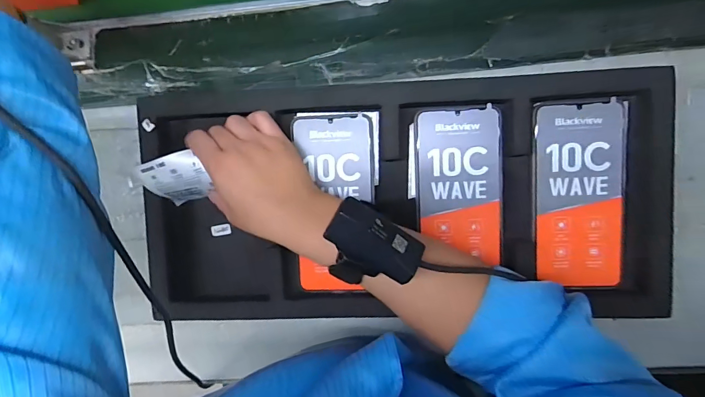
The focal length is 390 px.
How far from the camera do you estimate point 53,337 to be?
18.0cm

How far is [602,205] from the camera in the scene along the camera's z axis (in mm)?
353

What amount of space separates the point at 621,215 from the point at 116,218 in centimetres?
49.3

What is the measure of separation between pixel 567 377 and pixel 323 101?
0.295 m

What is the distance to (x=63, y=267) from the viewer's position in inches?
7.65

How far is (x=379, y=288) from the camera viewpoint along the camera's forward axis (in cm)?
31.9

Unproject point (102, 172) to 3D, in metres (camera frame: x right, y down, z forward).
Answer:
(-0.257, -0.027, 0.402)

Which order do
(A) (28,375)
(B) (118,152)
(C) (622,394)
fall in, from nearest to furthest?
1. (A) (28,375)
2. (C) (622,394)
3. (B) (118,152)

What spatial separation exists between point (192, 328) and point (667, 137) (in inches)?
19.70

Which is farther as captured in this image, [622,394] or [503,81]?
[503,81]

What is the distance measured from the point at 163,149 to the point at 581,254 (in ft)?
1.347

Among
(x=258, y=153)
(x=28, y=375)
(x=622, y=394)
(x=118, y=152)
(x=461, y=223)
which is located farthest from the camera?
(x=118, y=152)

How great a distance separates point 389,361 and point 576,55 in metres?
0.339

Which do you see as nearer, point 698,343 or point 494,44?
point 494,44

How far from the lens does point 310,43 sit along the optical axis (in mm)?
399

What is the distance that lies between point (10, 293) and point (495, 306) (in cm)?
29.1

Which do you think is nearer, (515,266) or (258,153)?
(258,153)

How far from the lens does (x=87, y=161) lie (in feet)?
0.786

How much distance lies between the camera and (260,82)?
1.319 feet

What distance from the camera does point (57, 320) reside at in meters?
0.183

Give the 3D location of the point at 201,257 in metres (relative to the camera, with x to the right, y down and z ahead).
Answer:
(-0.152, 0.059, 0.393)

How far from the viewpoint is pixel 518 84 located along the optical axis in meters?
0.351

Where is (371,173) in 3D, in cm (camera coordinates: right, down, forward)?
(1.8, -2.4, 37.5)
